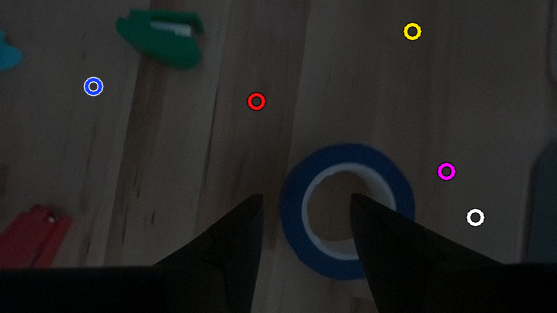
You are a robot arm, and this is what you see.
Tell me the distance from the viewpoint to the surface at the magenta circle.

15.3 centimetres

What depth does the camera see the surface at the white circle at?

15.2 centimetres

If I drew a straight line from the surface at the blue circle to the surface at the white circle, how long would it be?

22.0 centimetres

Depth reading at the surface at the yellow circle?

15.6 centimetres

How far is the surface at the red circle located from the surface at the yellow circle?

9.6 centimetres

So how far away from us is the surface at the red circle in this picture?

15.2 centimetres

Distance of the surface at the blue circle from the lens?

15.1 centimetres

